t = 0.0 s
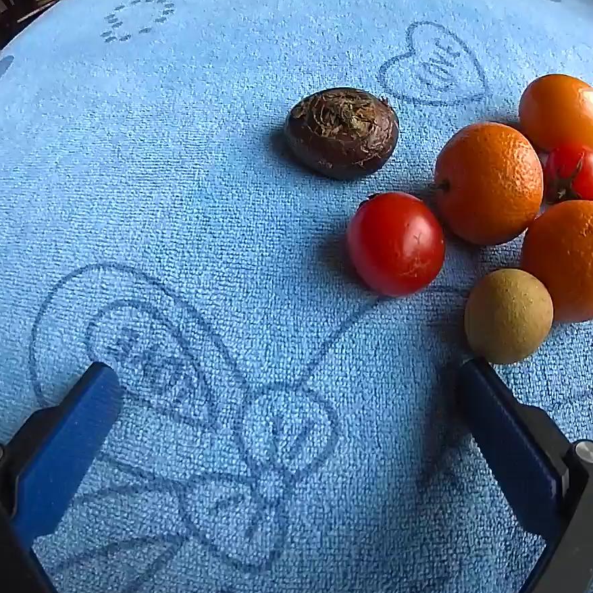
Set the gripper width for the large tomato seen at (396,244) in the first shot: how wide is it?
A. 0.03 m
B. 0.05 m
A.
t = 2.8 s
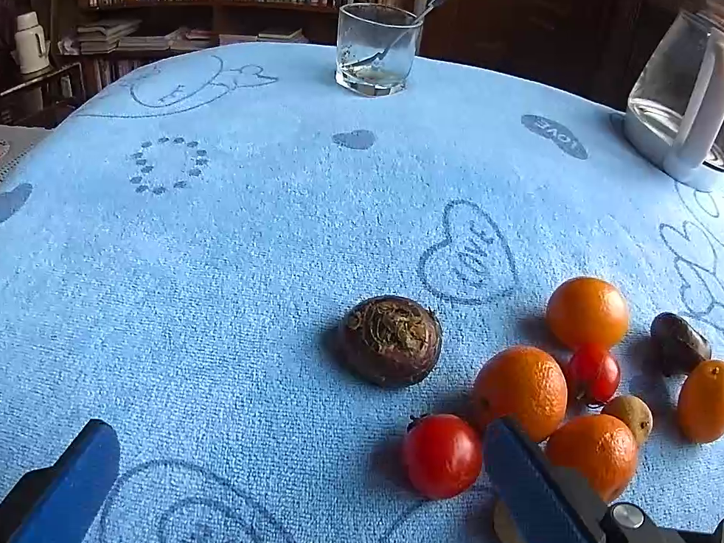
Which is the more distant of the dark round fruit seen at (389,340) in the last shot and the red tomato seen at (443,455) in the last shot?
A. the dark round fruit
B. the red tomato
A.
